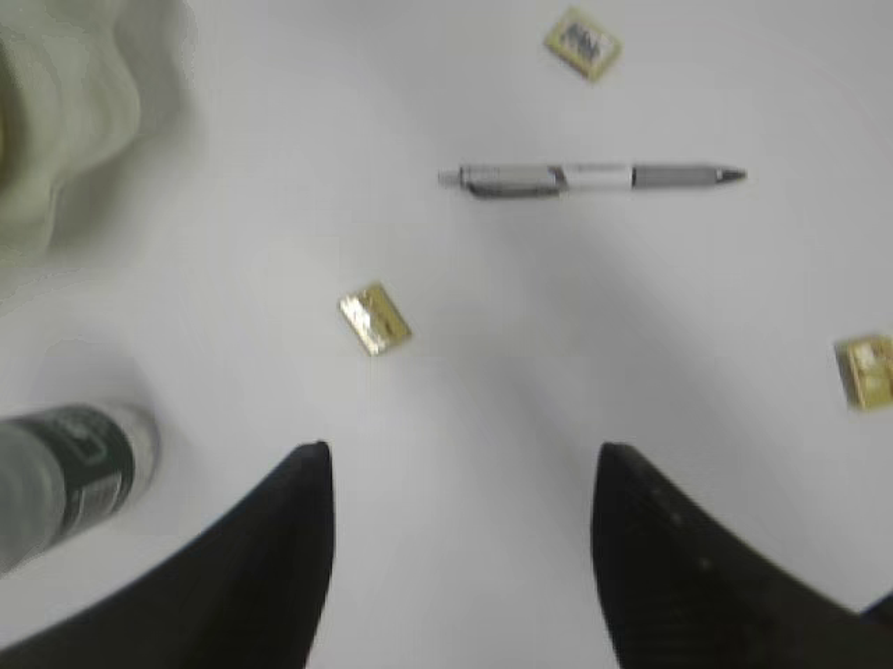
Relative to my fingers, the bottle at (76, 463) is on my left.
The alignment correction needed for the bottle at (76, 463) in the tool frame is 5.9 in to the left and 3.1 in down.
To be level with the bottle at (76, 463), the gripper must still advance 5.2 in.
